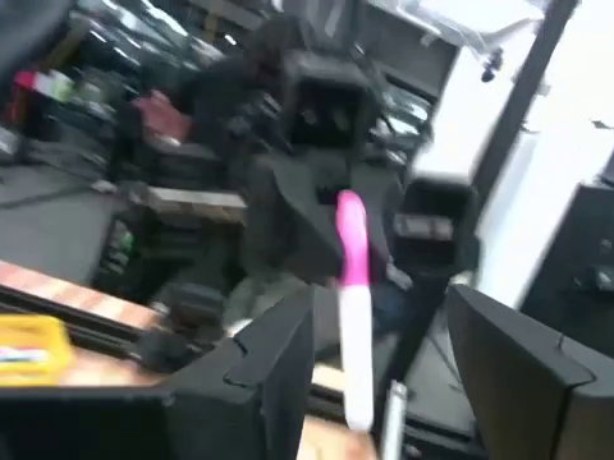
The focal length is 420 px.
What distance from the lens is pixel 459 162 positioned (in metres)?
4.53

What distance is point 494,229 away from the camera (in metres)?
3.99

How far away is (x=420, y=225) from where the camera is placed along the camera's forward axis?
0.25 meters

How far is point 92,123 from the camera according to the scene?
423.8 cm

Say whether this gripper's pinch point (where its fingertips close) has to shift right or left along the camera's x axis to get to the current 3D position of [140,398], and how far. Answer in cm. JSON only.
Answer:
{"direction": "left", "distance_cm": 3.5}

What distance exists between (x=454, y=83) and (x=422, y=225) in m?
4.96

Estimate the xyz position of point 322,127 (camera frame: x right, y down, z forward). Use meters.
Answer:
(0.010, -0.060, 0.242)

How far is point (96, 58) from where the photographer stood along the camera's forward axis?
4314 mm

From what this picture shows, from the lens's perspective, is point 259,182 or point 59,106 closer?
point 259,182

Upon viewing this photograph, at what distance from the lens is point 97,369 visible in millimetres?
643

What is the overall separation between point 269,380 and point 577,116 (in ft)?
13.28

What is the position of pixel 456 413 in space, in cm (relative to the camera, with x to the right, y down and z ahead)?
(103.0, 126.7, 274.5)

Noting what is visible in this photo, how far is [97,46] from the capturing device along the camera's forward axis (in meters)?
4.32

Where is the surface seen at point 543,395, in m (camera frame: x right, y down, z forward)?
(0.037, 0.026, 0.062)

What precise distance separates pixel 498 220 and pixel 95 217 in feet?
12.19

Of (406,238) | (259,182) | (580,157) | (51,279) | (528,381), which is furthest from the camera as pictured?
(580,157)

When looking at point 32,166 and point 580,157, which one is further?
point 32,166

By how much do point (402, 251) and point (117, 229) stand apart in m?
2.58

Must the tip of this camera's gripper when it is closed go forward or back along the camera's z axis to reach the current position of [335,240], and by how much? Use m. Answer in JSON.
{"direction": "forward", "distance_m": 0.059}

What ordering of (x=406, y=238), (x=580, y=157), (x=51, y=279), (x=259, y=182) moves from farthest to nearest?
(x=580, y=157), (x=51, y=279), (x=406, y=238), (x=259, y=182)

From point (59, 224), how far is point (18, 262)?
0.77m

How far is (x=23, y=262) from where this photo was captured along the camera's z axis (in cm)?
264.3

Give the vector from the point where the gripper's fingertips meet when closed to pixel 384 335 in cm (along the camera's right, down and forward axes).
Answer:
(11.2, 15.9, 58.4)

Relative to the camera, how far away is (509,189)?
399.6cm

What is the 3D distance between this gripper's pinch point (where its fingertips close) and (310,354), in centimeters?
2.5

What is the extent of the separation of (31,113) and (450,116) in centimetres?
423.5

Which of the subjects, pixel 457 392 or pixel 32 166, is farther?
pixel 32 166
